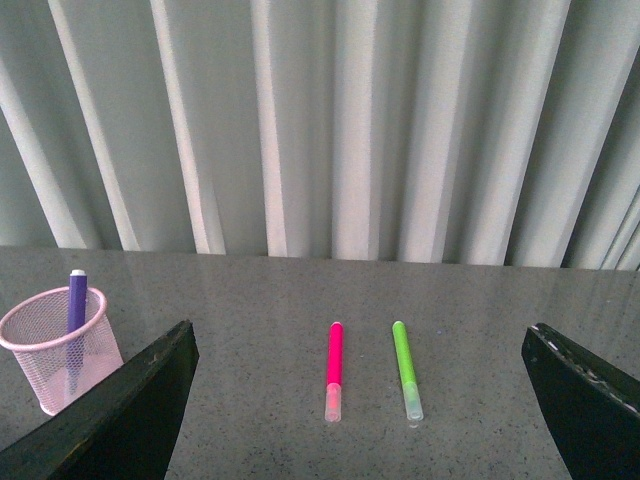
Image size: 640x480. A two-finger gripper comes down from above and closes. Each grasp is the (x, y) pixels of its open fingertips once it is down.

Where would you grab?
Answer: [[388, 367], [421, 368]]

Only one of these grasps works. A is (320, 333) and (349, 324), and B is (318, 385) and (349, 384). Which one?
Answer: B

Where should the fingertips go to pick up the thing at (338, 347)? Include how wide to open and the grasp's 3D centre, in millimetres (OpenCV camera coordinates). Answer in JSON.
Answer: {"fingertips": [[318, 369], [352, 370]], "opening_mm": 38, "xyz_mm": [16, 139, 442]}

